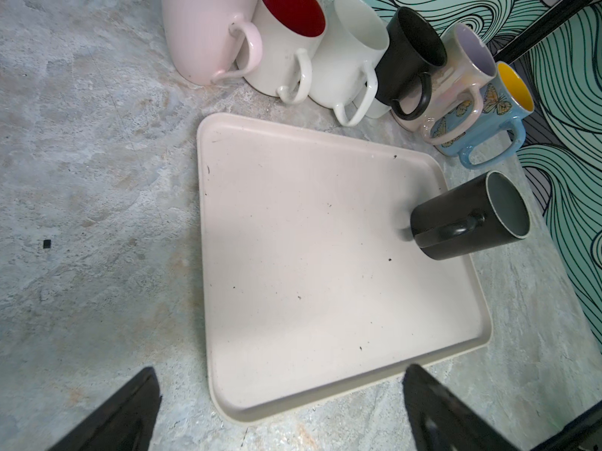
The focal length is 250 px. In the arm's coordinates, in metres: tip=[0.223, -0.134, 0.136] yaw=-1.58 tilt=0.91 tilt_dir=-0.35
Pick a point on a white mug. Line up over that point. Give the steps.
White mug: pixel (354, 44)
Where the gripper would land: (215, 358)
Error right in the image ≈ 0.112 m
Error up in the image ≈ 0.294 m
Image right, in the arm's axes = (cos(yaw), sin(yaw)) = (cos(-1.58), sin(-1.58)) = (-0.009, -1.000)
Image up, in the arm's axes = (-sin(yaw), cos(yaw)) = (1.000, -0.009)
Move = error right · image right + error up · image up = 0.112 · (-0.009, -1.000) + 0.294 · (1.000, -0.009) = (0.293, -0.115) m
Target = tip + move = (0.223, -0.134) + (0.293, -0.115) = (0.516, -0.249) m
Length of the move = √(0.293² + (-0.115)²) = 0.315 m
Lined up to begin with (within 0.02 m)? 0.315 ≥ 0.02, so no
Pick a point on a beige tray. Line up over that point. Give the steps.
Beige tray: pixel (331, 304)
Where the gripper would land: (215, 358)
Error right in the image ≈ 0.116 m
Error up in the image ≈ 0.043 m
Image right, in the arm's axes = (cos(yaw), sin(yaw)) = (cos(-1.58), sin(-1.58)) = (-0.009, -1.000)
Image up, in the arm's axes = (-sin(yaw), cos(yaw)) = (1.000, -0.009)
Move = error right · image right + error up · image up = 0.116 · (-0.009, -1.000) + 0.043 · (1.000, -0.009) = (0.042, -0.116) m
Target = tip + move = (0.223, -0.134) + (0.042, -0.116) = (0.265, -0.250) m
Length of the move = √(0.042² + (-0.116)²) = 0.123 m
Lined up to begin with (within 0.02 m)? 0.123 ≥ 0.02, so no
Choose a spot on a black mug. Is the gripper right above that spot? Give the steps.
Black mug: pixel (477, 217)
Where the gripper would land: (215, 358)
Error right in the image ≈ 0.255 m
Error up in the image ≈ 0.124 m
Image right, in the arm's axes = (cos(yaw), sin(yaw)) = (cos(-1.58), sin(-1.58)) = (-0.009, -1.000)
Image up, in the arm's axes = (-sin(yaw), cos(yaw)) = (1.000, -0.009)
Move = error right · image right + error up · image up = 0.255 · (-0.009, -1.000) + 0.124 · (1.000, -0.009) = (0.122, -0.256) m
Target = tip + move = (0.223, -0.134) + (0.122, -0.256) = (0.345, -0.390) m
Length of the move = √(0.122² + (-0.256)²) = 0.284 m
Lined up (within 0.02 m)? 0.284 ≥ 0.02, so no
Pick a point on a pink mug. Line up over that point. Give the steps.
Pink mug: pixel (208, 27)
Where the gripper would land: (215, 358)
Error right in the image ≈ -0.038 m
Error up in the image ≈ 0.244 m
Image right, in the arm's axes = (cos(yaw), sin(yaw)) = (cos(-1.58), sin(-1.58)) = (-0.009, -1.000)
Image up, in the arm's axes = (-sin(yaw), cos(yaw)) = (1.000, -0.009)
Move = error right · image right + error up · image up = -0.038 · (-0.009, -1.000) + 0.244 · (1.000, -0.009) = (0.244, 0.036) m
Target = tip + move = (0.223, -0.134) + (0.244, 0.036) = (0.467, -0.098) m
Length of the move = √(0.244² + 0.036²) = 0.247 m
Lined up to begin with (within 0.02 m)? 0.247 ≥ 0.02, so no
